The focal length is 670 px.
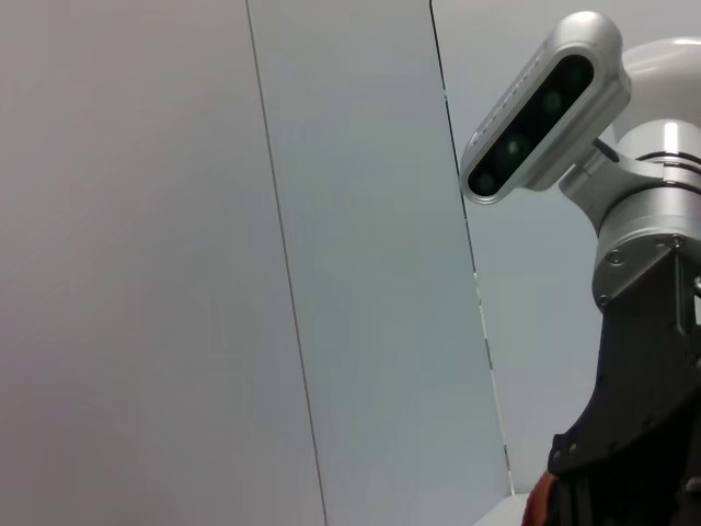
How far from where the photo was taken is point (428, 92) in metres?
0.925

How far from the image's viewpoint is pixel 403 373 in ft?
2.435

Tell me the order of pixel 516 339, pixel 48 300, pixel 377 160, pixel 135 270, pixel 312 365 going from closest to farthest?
1. pixel 48 300
2. pixel 135 270
3. pixel 312 365
4. pixel 377 160
5. pixel 516 339

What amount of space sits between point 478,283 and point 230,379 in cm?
50.5

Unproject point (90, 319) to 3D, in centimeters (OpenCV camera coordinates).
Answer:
(-16.4, 3.5, 43.7)

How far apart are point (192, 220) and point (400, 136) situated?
0.387m

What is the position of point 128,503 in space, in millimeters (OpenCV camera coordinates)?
(-139, 154, 436)

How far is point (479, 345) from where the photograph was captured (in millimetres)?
914

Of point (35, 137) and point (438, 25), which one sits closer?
point (35, 137)

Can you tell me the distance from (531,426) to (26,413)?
0.690 m

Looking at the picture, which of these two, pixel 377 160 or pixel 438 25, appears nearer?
pixel 377 160

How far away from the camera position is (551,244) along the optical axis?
2.915ft

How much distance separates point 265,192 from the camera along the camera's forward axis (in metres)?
0.606

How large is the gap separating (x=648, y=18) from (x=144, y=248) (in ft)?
2.220

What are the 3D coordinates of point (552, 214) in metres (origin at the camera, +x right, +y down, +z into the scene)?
(0.277, -0.068, 0.886)

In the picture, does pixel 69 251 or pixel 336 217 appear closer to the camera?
pixel 69 251

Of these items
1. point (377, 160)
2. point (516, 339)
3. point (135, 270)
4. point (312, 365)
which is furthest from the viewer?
point (516, 339)

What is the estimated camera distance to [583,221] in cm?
86.7

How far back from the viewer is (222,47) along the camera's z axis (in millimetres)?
595

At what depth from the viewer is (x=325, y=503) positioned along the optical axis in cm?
59.7

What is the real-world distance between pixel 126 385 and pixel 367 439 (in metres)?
0.290

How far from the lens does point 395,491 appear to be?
0.689 meters

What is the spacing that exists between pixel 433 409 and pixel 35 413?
0.487m
